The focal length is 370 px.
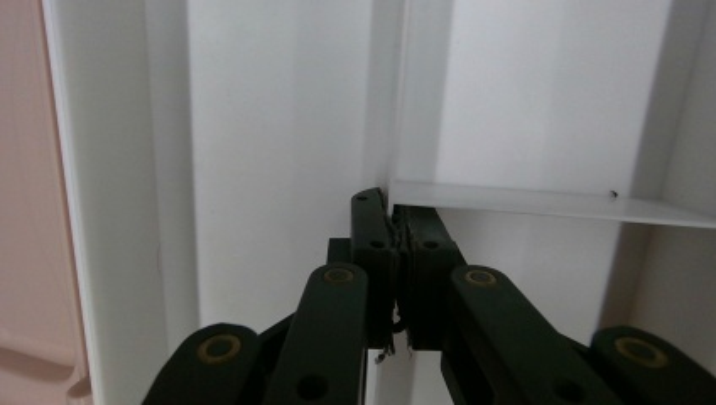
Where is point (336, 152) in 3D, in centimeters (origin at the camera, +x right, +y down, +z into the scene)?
(-0.9, -2.2, 16.5)

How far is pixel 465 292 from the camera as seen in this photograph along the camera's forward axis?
6.9 centimetres

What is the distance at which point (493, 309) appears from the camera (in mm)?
64

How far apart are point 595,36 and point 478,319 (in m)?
0.144

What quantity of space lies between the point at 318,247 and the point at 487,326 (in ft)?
0.402

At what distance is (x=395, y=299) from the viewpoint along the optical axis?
0.087m

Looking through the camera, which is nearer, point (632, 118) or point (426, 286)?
point (426, 286)

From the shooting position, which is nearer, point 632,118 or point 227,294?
point 632,118

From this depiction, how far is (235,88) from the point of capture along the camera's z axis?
0.164 meters

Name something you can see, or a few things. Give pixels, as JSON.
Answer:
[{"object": "thin divider", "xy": [541, 203]}]

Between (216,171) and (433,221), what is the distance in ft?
0.380

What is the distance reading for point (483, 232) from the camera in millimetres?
168

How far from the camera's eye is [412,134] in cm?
16.0

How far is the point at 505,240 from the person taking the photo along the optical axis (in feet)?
0.552

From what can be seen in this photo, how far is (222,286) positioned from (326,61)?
120mm

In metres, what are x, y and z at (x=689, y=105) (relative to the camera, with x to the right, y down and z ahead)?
(0.134, -0.039, 0.147)

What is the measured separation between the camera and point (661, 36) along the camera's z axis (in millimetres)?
145

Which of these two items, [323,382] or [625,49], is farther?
[625,49]
